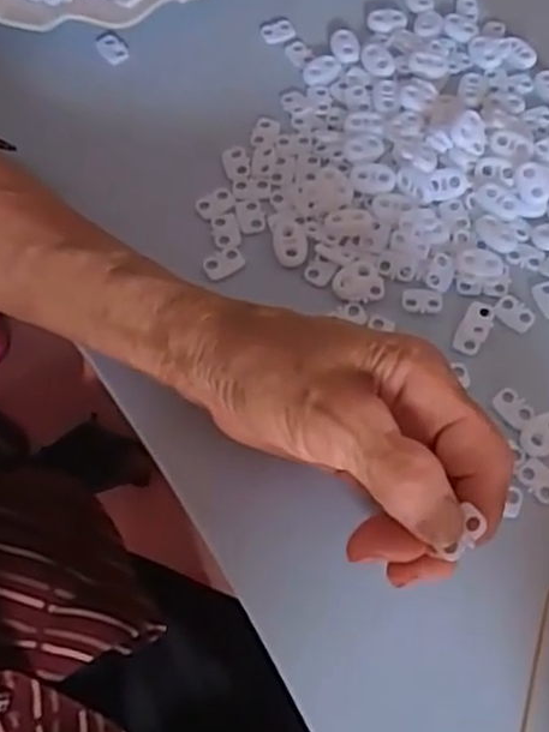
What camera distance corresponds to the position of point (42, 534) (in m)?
0.435

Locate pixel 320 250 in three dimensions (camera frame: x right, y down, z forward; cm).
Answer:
(2.2, -5.5, 36.0)

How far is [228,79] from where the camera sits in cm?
41.4

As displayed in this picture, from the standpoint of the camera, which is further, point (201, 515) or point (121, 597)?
point (121, 597)

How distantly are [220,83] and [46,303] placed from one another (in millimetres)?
168

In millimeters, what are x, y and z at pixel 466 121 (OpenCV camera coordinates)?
(96, -123, 370)

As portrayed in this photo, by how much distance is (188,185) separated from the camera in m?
0.382

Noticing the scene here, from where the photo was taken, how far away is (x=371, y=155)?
0.374 metres

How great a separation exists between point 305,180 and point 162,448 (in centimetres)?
14.5

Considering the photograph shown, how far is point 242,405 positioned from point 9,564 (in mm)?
210

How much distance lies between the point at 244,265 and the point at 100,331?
80mm

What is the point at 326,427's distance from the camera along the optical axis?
0.249 meters

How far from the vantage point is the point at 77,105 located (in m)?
0.413

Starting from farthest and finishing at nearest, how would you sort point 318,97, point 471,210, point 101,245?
point 318,97
point 471,210
point 101,245

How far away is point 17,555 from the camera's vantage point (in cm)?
42.4

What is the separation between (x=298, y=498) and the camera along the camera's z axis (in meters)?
0.319

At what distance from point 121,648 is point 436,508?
0.235m

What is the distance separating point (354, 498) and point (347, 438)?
74mm

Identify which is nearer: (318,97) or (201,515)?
(201,515)

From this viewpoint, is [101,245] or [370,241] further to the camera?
[370,241]

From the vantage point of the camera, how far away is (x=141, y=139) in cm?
39.7

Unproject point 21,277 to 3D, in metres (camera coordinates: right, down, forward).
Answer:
(-0.096, -0.036, 0.317)

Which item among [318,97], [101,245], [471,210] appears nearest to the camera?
[101,245]
